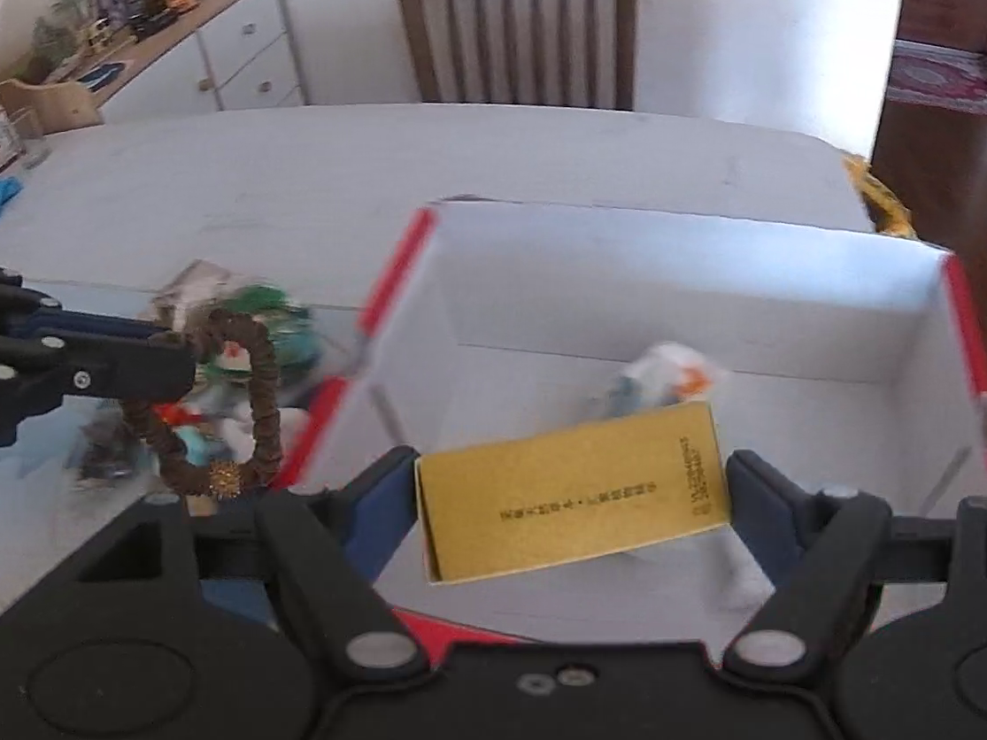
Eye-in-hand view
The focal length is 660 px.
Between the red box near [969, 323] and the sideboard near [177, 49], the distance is 1192 mm.
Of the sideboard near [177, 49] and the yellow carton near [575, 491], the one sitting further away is the sideboard.
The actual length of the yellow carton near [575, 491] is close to 62 mm.
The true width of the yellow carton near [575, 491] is 27 mm.
